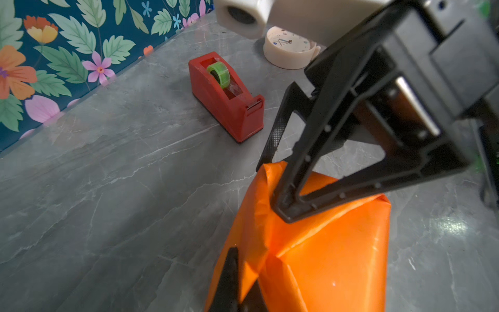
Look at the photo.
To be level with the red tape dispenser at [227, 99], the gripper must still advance 23 centimeters.
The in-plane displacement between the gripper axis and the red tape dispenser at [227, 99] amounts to 2 centimeters to the left and 4 centimeters up.
